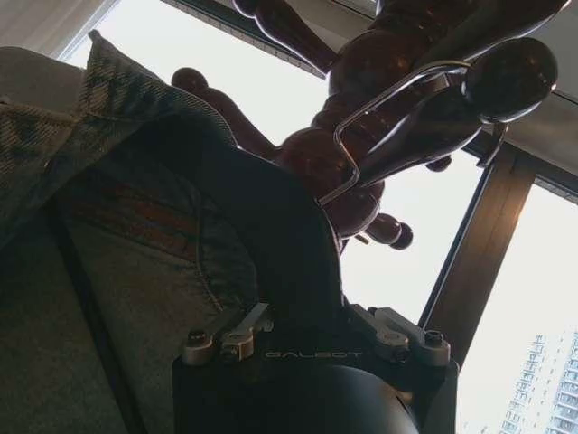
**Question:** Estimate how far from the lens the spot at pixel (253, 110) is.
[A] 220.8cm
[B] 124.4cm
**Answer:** B

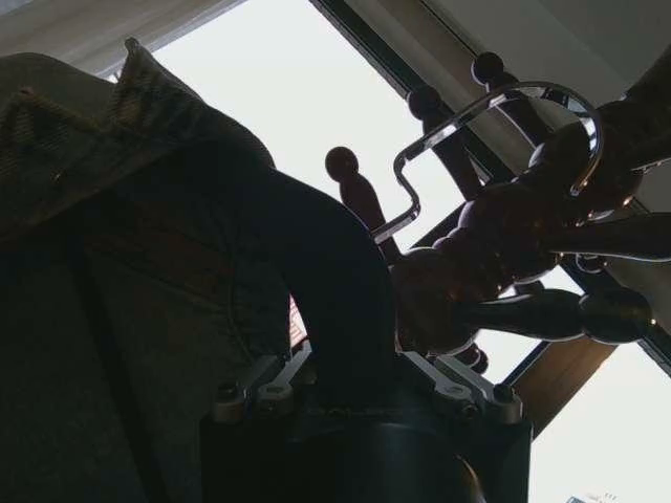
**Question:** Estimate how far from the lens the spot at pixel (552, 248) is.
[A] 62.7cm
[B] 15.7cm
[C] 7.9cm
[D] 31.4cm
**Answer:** D

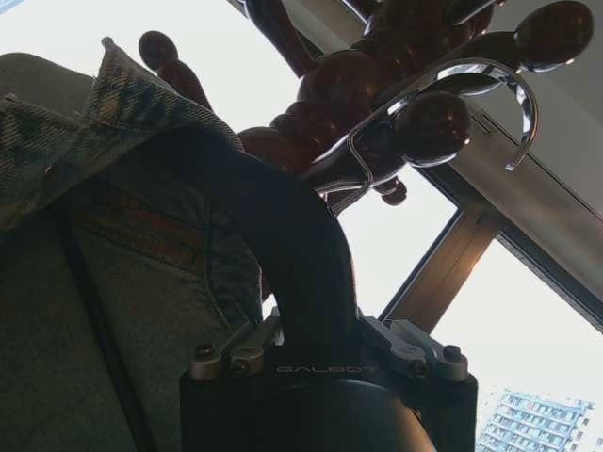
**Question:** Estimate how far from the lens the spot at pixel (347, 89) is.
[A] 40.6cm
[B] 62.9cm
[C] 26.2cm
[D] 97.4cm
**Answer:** C

